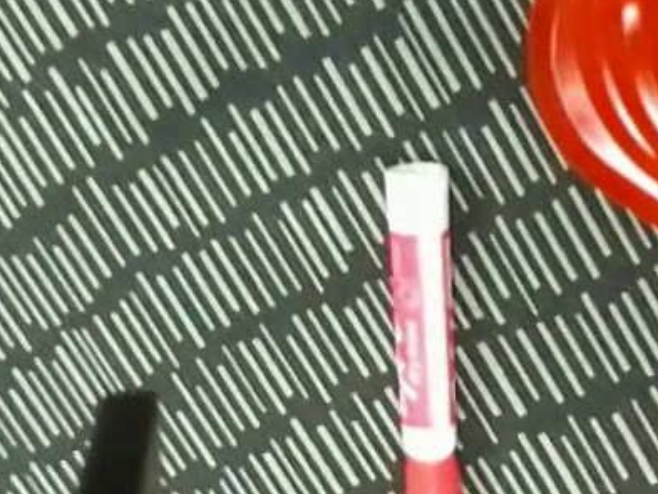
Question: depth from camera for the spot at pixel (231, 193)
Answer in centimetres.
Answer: 38.3 cm

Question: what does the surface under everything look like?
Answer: dark with rows of pale short stripes

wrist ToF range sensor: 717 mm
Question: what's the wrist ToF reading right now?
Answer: 717 mm

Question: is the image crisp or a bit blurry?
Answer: a bit blurry

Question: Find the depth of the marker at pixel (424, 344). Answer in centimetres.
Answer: 37.1 cm

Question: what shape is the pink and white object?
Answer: long, thin cylinder

